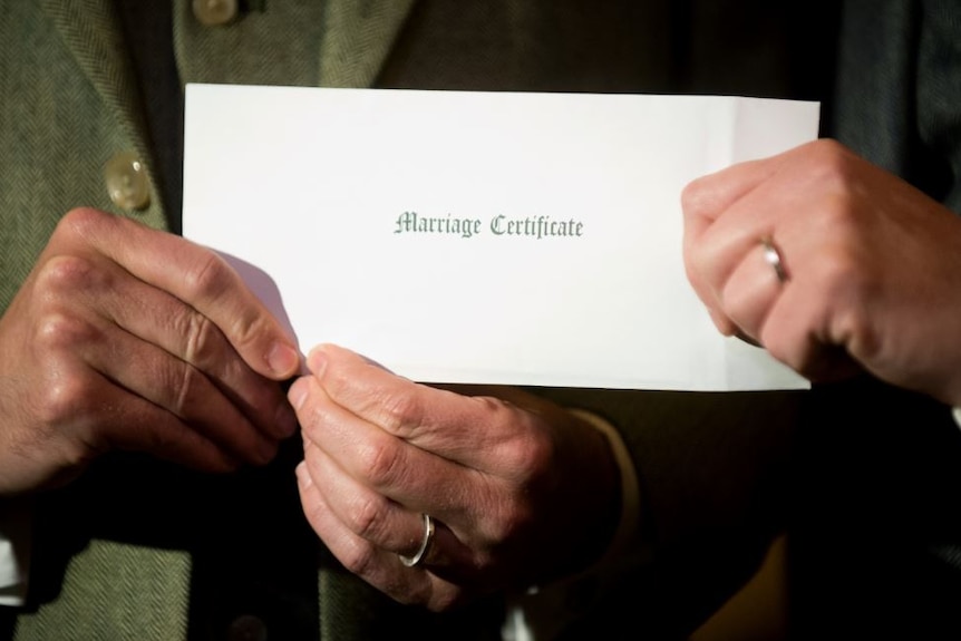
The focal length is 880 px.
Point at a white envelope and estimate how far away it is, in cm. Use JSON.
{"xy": [482, 227], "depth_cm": 30.1}
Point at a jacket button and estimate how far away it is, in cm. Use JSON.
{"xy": [127, 182], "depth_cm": 32.5}
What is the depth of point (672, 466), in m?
0.39
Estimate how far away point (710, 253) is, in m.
0.28
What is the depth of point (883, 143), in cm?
38.7
